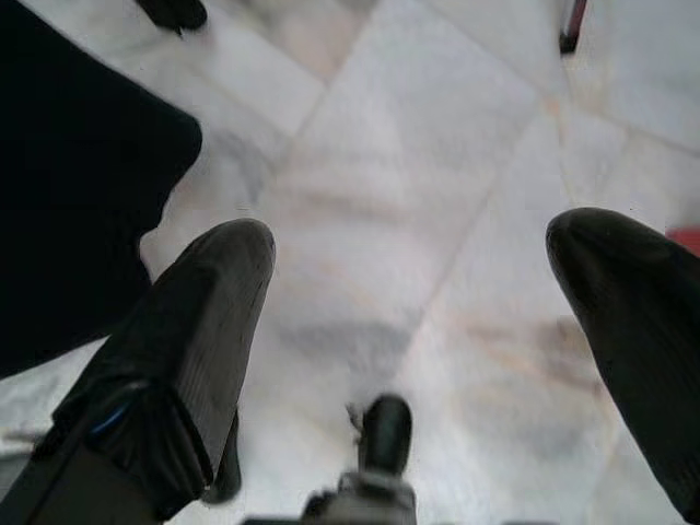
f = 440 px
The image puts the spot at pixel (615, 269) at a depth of 0.077 m.
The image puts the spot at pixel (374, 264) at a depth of 0.655 m.
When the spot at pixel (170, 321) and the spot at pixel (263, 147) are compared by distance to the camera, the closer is the spot at pixel (170, 321).
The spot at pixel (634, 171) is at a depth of 0.657 m.
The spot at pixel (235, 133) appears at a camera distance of 0.703 m.
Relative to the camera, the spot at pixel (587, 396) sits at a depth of 0.612 m.
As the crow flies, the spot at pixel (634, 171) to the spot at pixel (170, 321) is 0.757 m.
